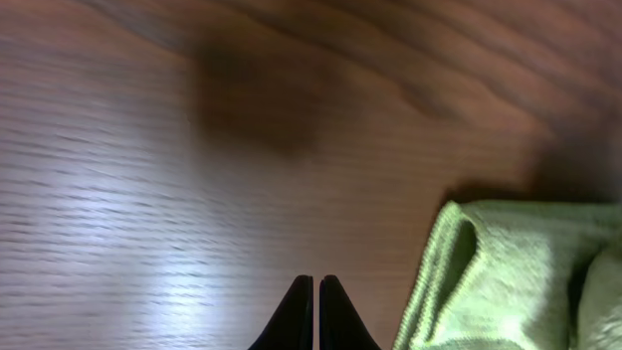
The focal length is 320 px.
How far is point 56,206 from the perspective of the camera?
0.363ft

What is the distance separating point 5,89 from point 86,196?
0.039m

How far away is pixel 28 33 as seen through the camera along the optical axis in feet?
0.310

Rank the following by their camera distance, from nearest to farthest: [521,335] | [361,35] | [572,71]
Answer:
[361,35], [572,71], [521,335]

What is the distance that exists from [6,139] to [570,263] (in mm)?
250

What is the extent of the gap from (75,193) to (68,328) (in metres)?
0.057

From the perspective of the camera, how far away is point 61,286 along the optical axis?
0.393 ft

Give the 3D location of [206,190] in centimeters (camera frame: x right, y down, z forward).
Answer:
(-4.0, 0.6, 12.4)

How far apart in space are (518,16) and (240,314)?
0.593 ft

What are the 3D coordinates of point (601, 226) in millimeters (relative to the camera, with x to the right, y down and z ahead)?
(159, 28, 174)

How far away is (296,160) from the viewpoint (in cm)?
13.0

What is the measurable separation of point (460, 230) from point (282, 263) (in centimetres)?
8.7

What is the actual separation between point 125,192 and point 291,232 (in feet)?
0.214

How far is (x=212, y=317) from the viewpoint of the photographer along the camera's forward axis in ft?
0.467

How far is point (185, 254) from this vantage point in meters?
0.129

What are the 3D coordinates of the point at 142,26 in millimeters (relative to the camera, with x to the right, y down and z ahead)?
(-53, -47, 102)

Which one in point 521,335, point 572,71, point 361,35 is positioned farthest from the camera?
point 521,335

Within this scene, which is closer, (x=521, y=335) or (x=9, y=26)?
(x=9, y=26)

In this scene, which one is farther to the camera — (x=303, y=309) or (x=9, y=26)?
(x=9, y=26)

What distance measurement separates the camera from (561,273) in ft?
0.553

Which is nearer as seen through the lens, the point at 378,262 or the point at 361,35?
the point at 361,35

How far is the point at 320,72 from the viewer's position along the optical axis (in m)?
0.122

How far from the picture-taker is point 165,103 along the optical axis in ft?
0.362
